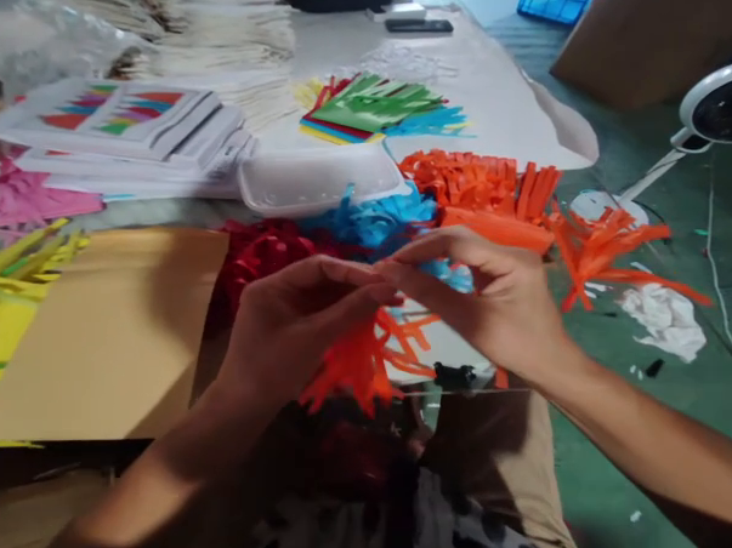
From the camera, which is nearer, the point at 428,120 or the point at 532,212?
the point at 532,212

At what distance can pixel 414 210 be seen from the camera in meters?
0.457

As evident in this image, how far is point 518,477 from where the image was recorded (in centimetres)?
52.7

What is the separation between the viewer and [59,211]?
0.482 meters

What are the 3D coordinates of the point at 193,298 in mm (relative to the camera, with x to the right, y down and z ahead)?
(-176, 32, 388)

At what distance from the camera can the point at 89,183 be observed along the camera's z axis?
48.0 cm

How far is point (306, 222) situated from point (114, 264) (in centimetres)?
21.8

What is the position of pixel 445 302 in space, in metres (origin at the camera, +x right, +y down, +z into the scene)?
(0.043, 0.020, 0.217)

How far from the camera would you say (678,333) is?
417 mm

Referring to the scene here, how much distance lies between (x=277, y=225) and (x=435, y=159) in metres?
0.275

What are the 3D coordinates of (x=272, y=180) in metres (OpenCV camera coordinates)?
(-0.122, -0.161, 0.475)

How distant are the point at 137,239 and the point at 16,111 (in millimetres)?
277

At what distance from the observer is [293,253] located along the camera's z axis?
0.401m

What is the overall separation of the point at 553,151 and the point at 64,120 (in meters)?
0.677

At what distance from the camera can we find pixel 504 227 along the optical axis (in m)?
0.424

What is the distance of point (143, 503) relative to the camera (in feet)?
0.793

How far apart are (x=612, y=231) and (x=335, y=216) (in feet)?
1.055

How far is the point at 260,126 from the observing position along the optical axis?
57.4 cm

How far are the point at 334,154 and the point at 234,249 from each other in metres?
0.224
